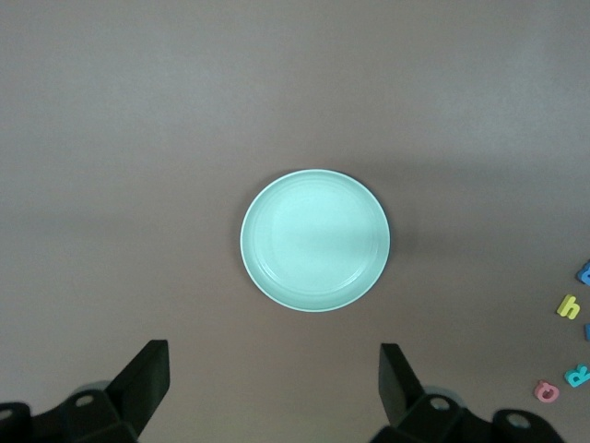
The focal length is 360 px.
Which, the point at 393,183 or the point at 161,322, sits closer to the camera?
the point at 393,183

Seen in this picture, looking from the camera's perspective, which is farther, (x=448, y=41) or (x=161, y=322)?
(x=161, y=322)

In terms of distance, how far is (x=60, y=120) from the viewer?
1.527ft

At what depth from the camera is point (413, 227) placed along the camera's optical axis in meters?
0.500

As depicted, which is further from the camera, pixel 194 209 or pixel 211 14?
pixel 194 209

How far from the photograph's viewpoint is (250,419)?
1.929 feet

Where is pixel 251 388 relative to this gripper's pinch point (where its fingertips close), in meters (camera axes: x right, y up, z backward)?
(-0.065, -0.199, -0.407)

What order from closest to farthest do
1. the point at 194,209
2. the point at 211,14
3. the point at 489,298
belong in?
the point at 211,14, the point at 194,209, the point at 489,298

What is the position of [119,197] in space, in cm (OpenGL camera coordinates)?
(-24.7, 3.9, -49.2)

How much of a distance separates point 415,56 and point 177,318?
491 mm

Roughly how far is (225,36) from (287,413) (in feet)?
1.860

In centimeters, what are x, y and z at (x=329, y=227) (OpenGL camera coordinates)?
(4.4, -0.3, -49.7)

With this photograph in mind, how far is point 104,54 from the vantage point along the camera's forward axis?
0.445 metres

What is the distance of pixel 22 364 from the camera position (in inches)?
22.08

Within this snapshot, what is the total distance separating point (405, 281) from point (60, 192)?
0.502 metres

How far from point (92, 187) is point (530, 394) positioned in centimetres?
73.9

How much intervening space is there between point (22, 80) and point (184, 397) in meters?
0.509

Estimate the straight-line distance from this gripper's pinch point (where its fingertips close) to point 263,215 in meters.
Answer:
0.337

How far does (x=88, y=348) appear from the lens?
1.815 ft

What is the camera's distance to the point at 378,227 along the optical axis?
482 millimetres

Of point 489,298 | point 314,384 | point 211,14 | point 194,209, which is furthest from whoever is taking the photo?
point 314,384

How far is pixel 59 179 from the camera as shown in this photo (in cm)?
48.5

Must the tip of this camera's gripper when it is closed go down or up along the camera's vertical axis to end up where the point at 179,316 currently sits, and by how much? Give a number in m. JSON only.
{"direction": "down", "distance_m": 0.074}

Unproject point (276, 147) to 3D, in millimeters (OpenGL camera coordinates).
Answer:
(-29, 104, -474)

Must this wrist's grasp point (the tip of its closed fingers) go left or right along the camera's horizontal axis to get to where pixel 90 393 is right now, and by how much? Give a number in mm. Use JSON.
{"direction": "left", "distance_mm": 54}

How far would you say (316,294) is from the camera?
20.42 inches

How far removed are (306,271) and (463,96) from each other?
0.311 m
